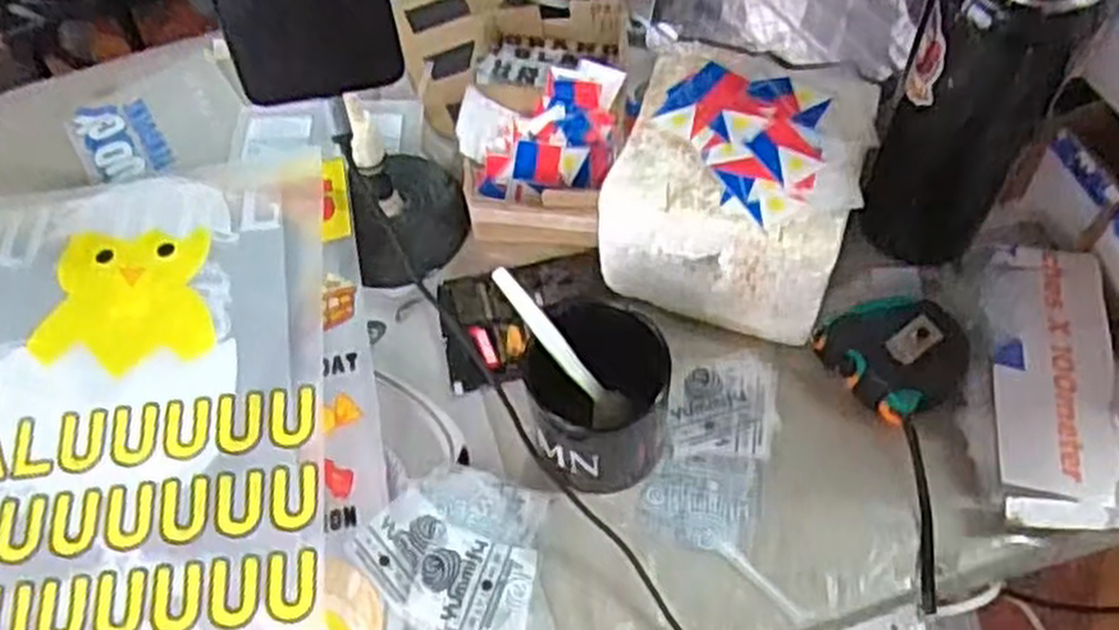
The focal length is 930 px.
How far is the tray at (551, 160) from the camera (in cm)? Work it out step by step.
Endpoints: (552, 67), (552, 245)
True size ≈ 12.3 cm
Size in the image = 245 - 67 = 178 px
Depth = focal length × true size / size in the image = 930 × 12.3 / 178 = 64.3 cm
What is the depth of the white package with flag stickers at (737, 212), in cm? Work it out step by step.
Endpoints: (773, 61), (688, 317)
True size ≈ 17.1 cm
Size in the image = √((773 - 688)² + (317 - 61)²) = 270 px
Depth = focal length × true size / size in the image = 930 × 17.1 / 270 = 58.9 cm
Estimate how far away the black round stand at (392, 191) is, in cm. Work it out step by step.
Endpoints: (356, 96), (391, 289)
True size ≈ 13.1 cm
Size in the image = √((391 - 356)² + (289 - 96)²) = 196 px
Depth = focal length × true size / size in the image = 930 × 13.1 / 196 = 62.2 cm
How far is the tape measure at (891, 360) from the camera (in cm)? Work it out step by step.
Endpoints: (813, 348), (969, 348)
True size ≈ 9.6 cm
Size in the image = 969 - 813 = 156 px
Depth = focal length × true size / size in the image = 930 × 9.6 / 156 = 57.2 cm
